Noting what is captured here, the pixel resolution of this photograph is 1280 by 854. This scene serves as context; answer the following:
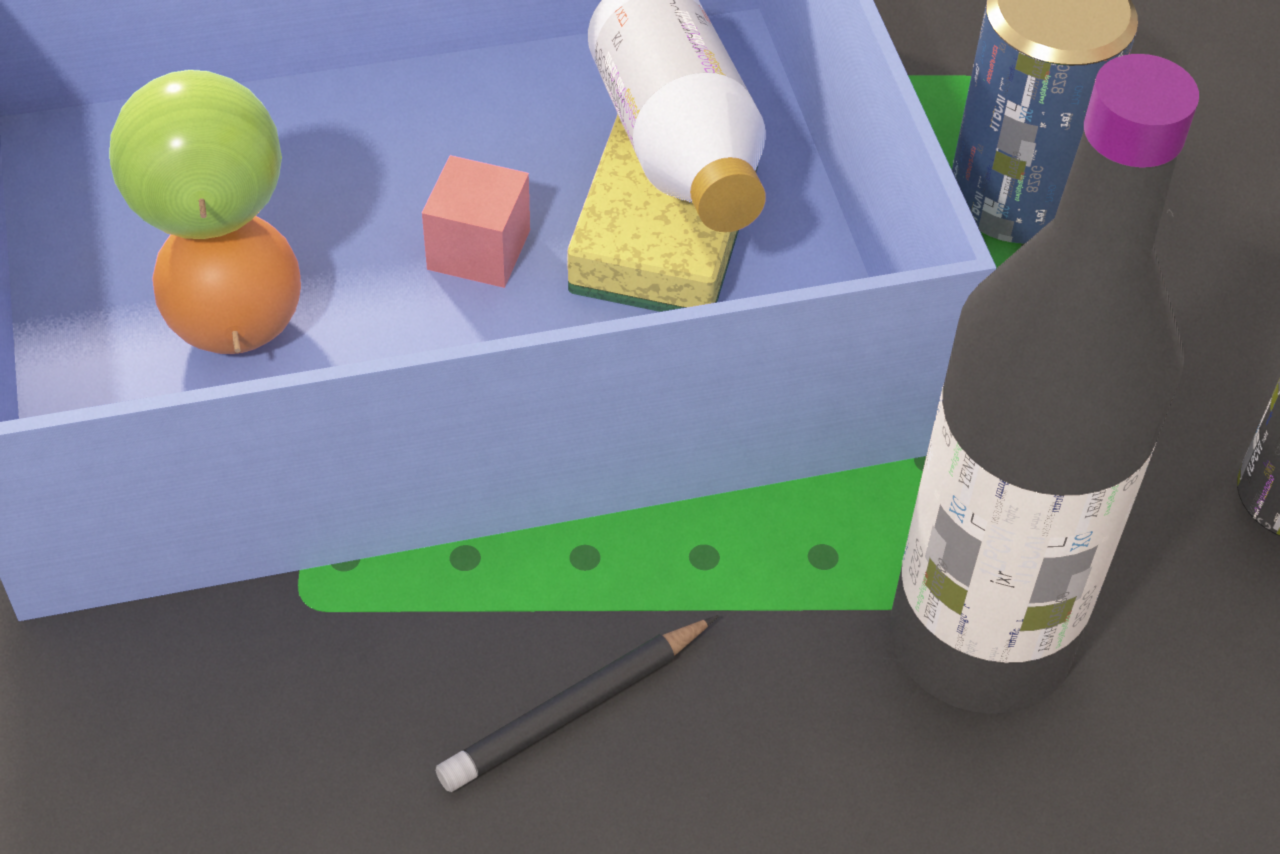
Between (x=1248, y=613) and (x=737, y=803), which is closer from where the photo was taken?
(x=737, y=803)

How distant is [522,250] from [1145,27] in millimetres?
362

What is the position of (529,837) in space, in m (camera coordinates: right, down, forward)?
(-0.042, 0.156, 0.763)

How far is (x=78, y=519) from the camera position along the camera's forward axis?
0.771m

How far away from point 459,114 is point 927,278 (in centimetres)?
31.0

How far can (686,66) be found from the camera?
882mm

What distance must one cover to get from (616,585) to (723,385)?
0.321 feet

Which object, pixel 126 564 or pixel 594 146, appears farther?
pixel 594 146

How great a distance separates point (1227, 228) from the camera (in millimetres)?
964

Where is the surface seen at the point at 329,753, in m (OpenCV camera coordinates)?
(-0.121, 0.127, 0.782)

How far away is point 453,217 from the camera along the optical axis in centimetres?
90.0

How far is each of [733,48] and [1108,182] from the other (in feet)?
1.502

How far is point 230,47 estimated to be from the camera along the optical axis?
98.5 cm

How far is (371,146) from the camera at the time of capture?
0.979 metres

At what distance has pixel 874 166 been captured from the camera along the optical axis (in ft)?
2.942

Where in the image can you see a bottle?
(1049,415)

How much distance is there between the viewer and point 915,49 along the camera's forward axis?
3.399ft
